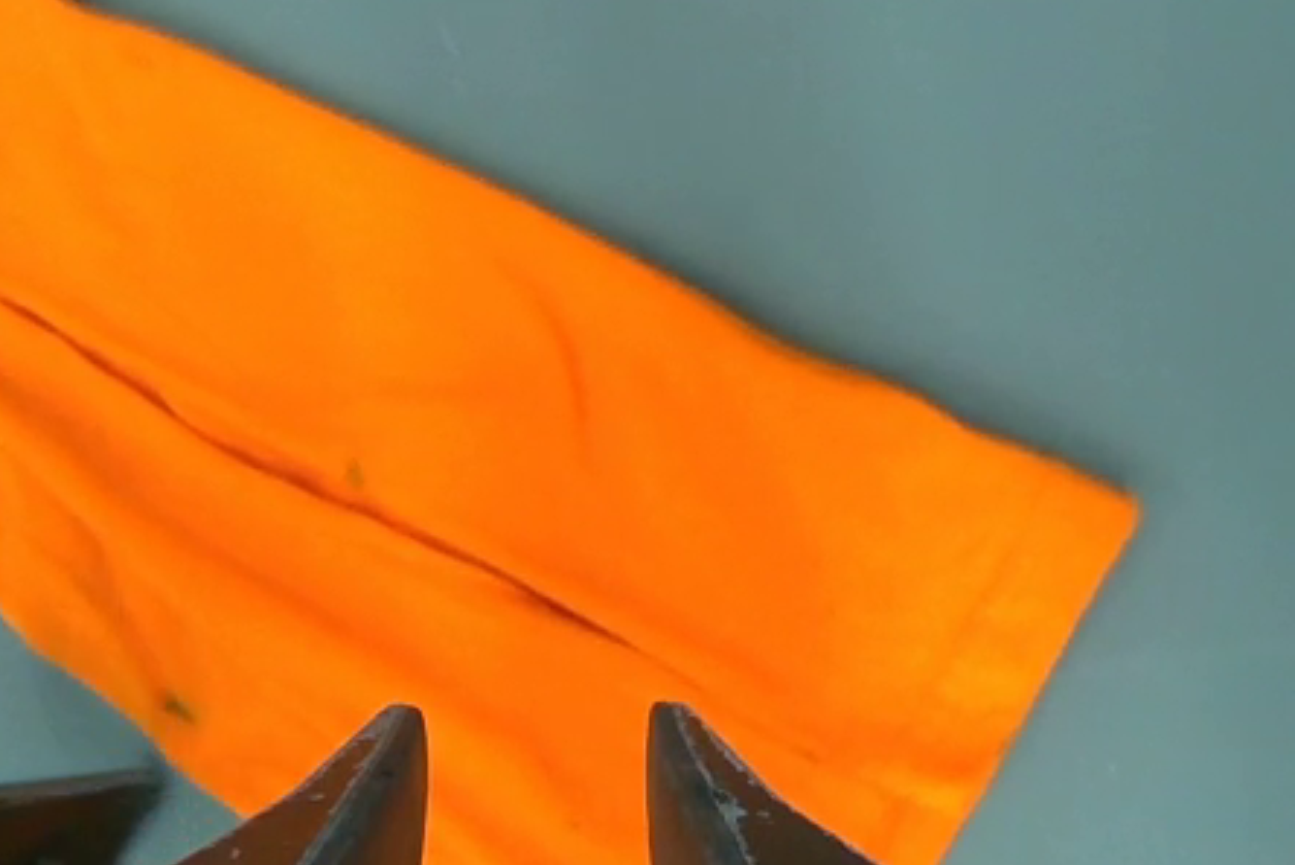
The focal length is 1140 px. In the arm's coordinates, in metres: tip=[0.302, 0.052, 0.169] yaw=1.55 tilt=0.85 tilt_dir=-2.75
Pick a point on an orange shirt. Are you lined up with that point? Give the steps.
Orange shirt: pixel (385, 420)
Where the gripper would land if it went straight down: (785, 594)
Gap right in the picture ≈ -0.113 m
Gap up in the picture ≈ 0.043 m
Picture right, in the arm's axes = (cos(yaw), sin(yaw)) = (cos(1.55), sin(1.55)) = (0.021, 1.000)
Picture up, in the arm's axes = (-sin(yaw), cos(yaw)) = (-1.000, 0.021)
Move = gap right · picture right + gap up · picture up = -0.113 · (0.021, 1.000) + 0.043 · (-1.000, 0.021) = (-0.045, -0.112) m
New position = tip + move = (0.302, 0.052) + (-0.045, -0.112) = (0.257, -0.060) m
Length of the move = √((-0.045)² + (-0.112)²) = 0.121 m
Lined up (within 0.02 m)? 0.121 ≥ 0.02, so no
